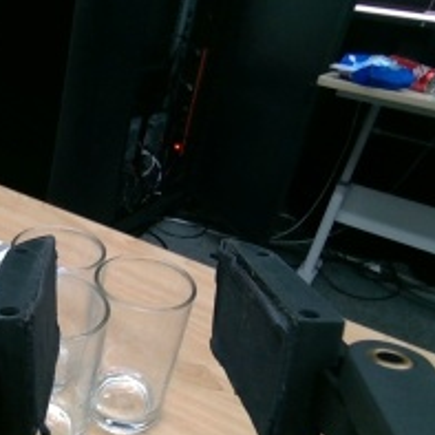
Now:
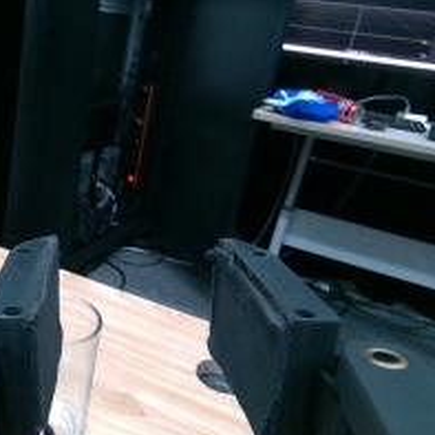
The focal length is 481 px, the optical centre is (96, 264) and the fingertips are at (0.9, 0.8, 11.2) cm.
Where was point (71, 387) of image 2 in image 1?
[146, 358]
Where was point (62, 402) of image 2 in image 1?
[139, 374]
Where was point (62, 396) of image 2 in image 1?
[138, 367]
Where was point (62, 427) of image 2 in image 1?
[140, 399]
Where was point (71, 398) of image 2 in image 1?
[146, 369]
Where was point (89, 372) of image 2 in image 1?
[172, 342]
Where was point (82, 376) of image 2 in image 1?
[161, 347]
